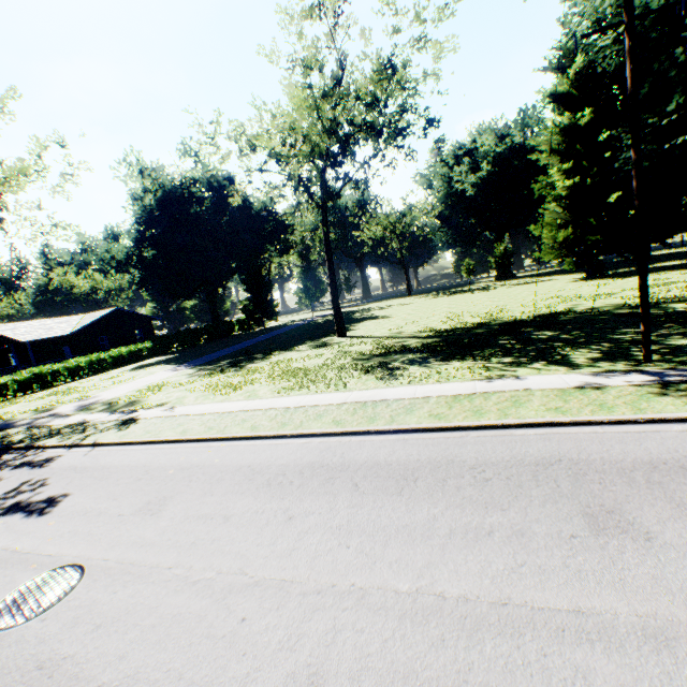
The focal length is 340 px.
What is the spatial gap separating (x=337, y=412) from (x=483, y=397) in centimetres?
413

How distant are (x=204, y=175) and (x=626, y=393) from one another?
47.5 m

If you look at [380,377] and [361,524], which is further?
[380,377]

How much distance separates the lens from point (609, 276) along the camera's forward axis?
117 feet

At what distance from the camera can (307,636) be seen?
12.4ft

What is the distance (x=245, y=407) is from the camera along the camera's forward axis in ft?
41.5

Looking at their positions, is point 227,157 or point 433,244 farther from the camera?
point 433,244

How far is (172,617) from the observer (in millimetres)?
4332

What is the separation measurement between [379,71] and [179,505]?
80.6ft

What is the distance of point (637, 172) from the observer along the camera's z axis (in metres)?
9.21

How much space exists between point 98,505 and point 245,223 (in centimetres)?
4567

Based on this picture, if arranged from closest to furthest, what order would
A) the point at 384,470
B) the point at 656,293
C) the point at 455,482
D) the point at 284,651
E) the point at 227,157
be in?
the point at 284,651 < the point at 455,482 < the point at 384,470 < the point at 656,293 < the point at 227,157

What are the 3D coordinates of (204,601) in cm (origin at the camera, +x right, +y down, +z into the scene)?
(-181, 337, 448)

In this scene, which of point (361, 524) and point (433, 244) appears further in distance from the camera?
point (433, 244)

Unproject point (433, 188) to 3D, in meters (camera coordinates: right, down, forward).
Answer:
(18.12, -31.36, 69.44)

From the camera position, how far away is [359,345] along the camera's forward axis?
22.2m

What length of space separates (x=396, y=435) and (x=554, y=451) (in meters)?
3.27

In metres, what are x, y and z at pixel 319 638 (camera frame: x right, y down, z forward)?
(-0.26, 3.20, 3.72)

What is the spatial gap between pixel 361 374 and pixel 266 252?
51633 millimetres

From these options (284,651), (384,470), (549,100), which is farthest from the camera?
(549,100)

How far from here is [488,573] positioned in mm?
4113

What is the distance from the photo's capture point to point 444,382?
440 inches

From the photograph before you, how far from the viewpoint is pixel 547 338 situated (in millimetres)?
14781
